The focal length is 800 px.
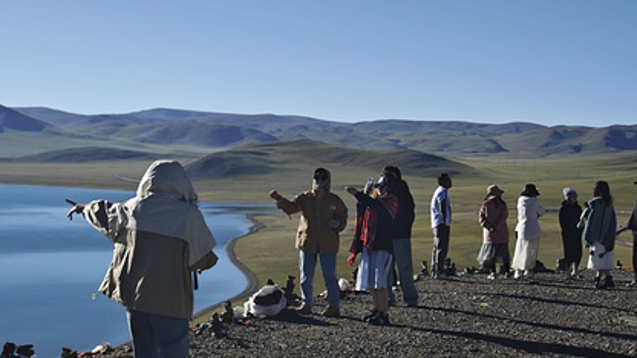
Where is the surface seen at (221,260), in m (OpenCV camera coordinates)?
(-3.88, 3.27, 31.79)

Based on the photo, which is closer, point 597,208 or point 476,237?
point 597,208

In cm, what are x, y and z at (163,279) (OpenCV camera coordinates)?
(-101, 65, 519)

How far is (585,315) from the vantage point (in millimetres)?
11195

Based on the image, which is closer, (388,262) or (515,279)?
(388,262)

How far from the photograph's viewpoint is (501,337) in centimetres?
966

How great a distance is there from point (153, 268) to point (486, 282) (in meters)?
10.4

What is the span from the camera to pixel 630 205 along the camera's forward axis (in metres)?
66.2

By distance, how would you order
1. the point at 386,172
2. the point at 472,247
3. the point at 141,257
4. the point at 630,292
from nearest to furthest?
the point at 141,257 → the point at 386,172 → the point at 630,292 → the point at 472,247

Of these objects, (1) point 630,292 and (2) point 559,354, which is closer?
(2) point 559,354

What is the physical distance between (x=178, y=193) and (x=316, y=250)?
5.24 m

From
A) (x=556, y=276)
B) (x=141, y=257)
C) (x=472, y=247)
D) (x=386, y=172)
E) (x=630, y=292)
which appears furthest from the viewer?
(x=472, y=247)

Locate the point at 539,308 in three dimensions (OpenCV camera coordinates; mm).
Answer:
(3251, 1904, 11798)

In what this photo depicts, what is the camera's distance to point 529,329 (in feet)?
33.4

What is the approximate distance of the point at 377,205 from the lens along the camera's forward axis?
9918mm

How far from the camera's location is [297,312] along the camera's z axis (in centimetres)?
1090

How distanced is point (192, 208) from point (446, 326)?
5.74 meters

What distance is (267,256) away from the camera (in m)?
31.9

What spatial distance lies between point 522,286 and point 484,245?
1723 millimetres

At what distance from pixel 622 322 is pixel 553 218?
3853 cm

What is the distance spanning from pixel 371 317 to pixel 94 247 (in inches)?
1189

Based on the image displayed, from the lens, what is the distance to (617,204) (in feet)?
223

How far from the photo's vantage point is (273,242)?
122 ft
